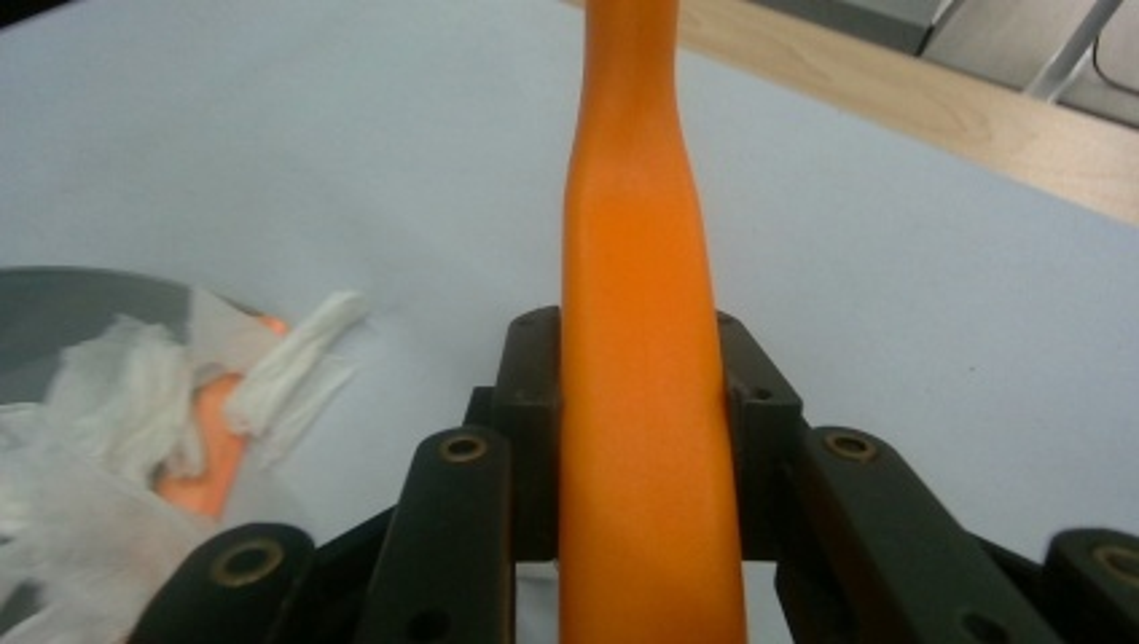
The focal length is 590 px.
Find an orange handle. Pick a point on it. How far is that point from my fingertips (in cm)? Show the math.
Where the fingertips would meet: pixel (614, 355), depth ≈ 11.2 cm
Orange handle: pixel (651, 532), depth ≈ 7.1 cm
Ahead = object depth - fingertip depth = 7.1 - 11.2 = -4.1 cm
Right of the fingertips ≈ 0.1 cm
Down from the fingertips ≈ 1.9 cm
Straight-line distance = sqrt(ahead^2 + right^2 + down^2) = sqrt((-4.1)^2 + 0.1^2 + 1.9^2) = 4.5 cm
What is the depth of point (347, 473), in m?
0.171
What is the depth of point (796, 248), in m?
0.216
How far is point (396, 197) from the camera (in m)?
0.237
